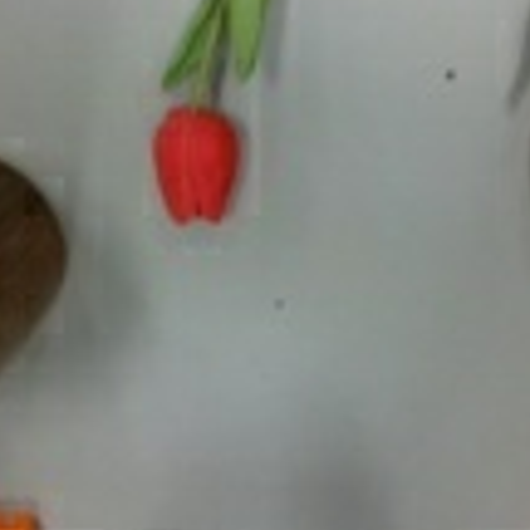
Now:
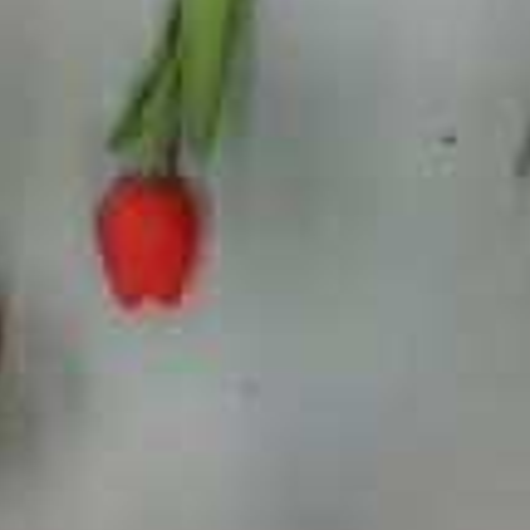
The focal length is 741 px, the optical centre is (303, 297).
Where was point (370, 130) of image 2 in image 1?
[383, 67]
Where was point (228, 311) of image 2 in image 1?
[262, 232]
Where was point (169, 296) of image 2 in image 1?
[215, 213]
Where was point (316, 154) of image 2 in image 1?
[337, 90]
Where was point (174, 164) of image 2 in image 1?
[216, 102]
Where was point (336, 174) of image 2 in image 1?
[354, 107]
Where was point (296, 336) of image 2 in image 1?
[321, 253]
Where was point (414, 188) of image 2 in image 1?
[421, 119]
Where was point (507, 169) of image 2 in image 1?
[501, 100]
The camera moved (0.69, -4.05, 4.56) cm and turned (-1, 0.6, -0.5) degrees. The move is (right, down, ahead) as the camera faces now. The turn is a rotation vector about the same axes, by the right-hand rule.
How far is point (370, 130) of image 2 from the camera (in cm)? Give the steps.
Match in image 1: (383, 67)
Lens distortion: small
Corrected for the turn = (383, 67) rotated by (1, -0.6, 0.5) degrees = (378, 54)
Shift in y = 54 - 130 = -76 px
Pixels from centre = 54 - 297 = -243 px
Depth = (focal length × move down - pixels from centre × move ahead) / shift = (741 × (-4.05) - (-243) × 4.56) / (-76) = (-3001.05 - (-1108.08)) / (-76) = -1892.97 / (-76) = 24.9 cm
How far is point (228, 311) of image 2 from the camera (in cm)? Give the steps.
Match in image 1: (262, 232)
Lens distortion: small
Corrected for the turn = (262, 232) rotated by (1, -0.6, 0.5) degrees = (255, 219)
Shift in y = 219 - 311 = -92 px
Pixels from centre = 219 - 297 = -78 px
Depth = (focal length × move down - pixels from centre × move ahead) / shift = (741 × (-4.05) - (-78) × 4.56) / (-92) = (-3001.05 - (-355.68)) / (-92) = -2645.37 / (-92) = 28.8 cm
